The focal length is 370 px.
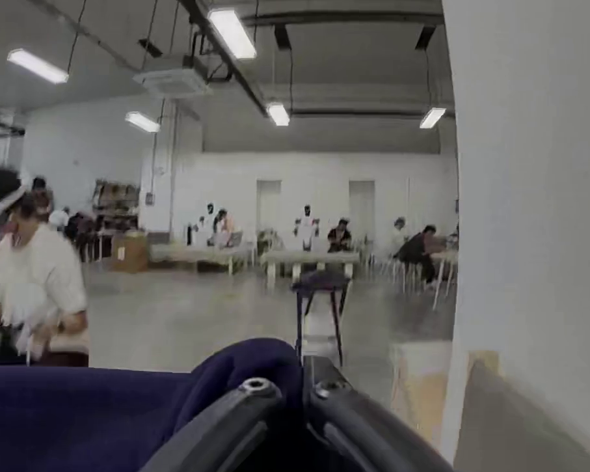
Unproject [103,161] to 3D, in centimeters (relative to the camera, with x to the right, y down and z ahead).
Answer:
(-547.2, -201.6, 948.6)

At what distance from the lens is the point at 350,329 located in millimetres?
4009

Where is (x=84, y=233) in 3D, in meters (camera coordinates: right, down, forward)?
(-5.173, 0.026, 8.212)

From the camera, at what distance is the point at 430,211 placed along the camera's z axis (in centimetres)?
872.1

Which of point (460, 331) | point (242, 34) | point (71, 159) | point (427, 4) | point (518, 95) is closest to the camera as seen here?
point (518, 95)

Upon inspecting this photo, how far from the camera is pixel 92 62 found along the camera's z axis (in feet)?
25.702

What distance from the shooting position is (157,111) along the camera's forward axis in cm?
943.3

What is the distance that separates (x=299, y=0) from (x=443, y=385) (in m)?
6.509

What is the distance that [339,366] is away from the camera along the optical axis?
286.2 cm

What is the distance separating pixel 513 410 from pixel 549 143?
0.485 meters

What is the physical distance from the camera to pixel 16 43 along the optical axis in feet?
21.058

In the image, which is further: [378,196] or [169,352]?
[378,196]

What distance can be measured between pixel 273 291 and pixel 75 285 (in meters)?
5.103

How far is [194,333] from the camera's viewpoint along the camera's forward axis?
11.964ft

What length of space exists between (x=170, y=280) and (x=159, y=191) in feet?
11.985

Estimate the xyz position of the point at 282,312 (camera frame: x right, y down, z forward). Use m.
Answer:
(-0.161, 0.999, 4.795)

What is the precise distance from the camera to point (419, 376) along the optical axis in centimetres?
254.5

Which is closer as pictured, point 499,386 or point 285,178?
point 499,386

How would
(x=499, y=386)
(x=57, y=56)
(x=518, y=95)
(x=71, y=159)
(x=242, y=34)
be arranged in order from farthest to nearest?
(x=71, y=159) > (x=57, y=56) > (x=242, y=34) > (x=518, y=95) > (x=499, y=386)

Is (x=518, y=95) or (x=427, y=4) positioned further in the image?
(x=427, y=4)

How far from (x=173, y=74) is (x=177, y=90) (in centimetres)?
59.1

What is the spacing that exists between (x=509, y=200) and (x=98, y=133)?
11.030 m

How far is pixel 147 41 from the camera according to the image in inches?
287.98
